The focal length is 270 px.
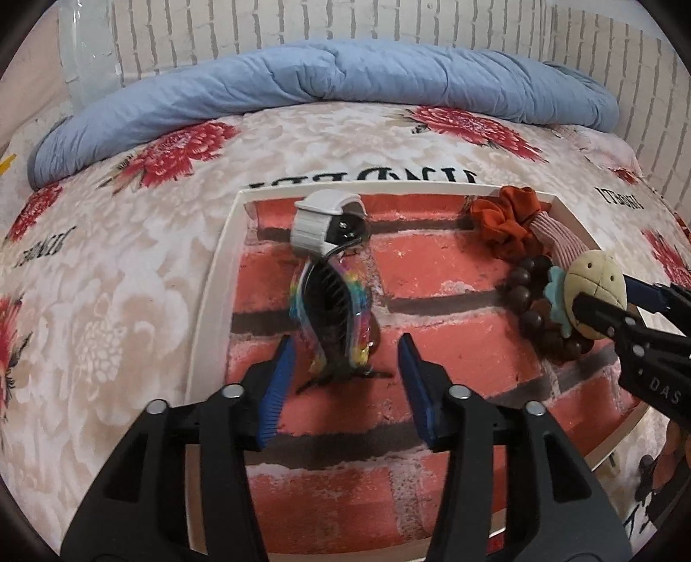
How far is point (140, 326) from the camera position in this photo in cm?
15.2

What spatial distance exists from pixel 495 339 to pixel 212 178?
33.6 centimetres

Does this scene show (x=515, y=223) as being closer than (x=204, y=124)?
Yes

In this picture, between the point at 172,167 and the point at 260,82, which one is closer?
the point at 172,167

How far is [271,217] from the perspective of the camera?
21.6 centimetres

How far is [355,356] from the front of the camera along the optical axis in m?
0.112

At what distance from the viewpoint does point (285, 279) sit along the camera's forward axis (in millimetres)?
181

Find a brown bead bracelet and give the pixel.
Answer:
[525, 303]

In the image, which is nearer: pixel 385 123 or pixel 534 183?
pixel 534 183

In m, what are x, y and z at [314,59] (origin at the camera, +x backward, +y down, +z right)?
(-0.428, -0.457, -0.066)

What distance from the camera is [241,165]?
0.993ft

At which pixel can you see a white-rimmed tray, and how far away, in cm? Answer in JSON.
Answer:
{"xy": [216, 277], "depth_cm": 14.6}

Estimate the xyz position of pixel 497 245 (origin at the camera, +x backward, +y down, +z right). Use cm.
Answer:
(-19.5, -2.5, 12.6)

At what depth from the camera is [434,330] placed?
157 mm

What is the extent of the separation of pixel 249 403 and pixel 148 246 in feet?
0.726

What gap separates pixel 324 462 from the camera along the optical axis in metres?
0.107

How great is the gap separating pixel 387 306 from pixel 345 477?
10.5 cm

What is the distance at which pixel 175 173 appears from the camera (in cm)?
30.7

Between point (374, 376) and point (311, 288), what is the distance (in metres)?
0.057

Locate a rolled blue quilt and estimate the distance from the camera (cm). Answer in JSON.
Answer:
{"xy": [302, 87], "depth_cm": 45.7}

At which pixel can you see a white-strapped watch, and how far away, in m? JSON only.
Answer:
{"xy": [324, 223], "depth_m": 0.142}
